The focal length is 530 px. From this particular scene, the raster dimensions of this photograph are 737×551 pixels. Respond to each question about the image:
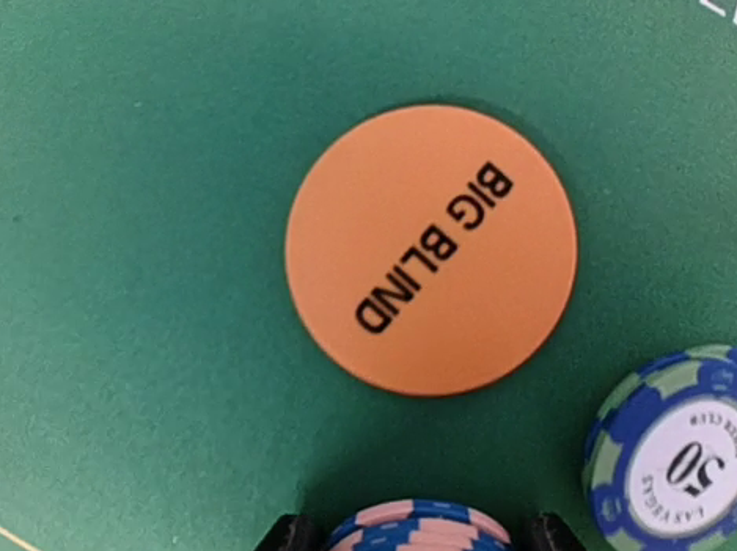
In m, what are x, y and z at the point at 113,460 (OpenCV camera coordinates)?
(-0.053, 0.038, 0.098)

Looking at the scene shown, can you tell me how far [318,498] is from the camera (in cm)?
9.5

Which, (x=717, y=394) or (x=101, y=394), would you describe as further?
(x=101, y=394)

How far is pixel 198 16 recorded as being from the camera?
9.0 centimetres

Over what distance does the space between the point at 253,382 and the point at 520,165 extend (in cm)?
6.0

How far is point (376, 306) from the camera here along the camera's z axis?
0.089m

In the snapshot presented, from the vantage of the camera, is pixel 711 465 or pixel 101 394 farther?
pixel 101 394

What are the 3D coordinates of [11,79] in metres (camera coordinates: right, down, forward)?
(-0.080, -0.042, 0.094)

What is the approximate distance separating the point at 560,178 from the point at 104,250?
0.086m

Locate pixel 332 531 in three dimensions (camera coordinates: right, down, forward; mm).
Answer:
(-8, 50, 96)

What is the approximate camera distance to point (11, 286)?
9.7cm

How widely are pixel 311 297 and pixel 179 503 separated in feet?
0.171

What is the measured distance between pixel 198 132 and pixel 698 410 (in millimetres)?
101

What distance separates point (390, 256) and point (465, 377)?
0.024 meters

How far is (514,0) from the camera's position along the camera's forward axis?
86mm

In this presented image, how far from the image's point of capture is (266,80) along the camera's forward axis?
90mm

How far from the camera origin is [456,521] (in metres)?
0.083

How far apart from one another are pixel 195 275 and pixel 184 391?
0.073 ft

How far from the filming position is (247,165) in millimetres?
92

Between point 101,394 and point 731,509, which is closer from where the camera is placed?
point 731,509

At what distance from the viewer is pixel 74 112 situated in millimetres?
94
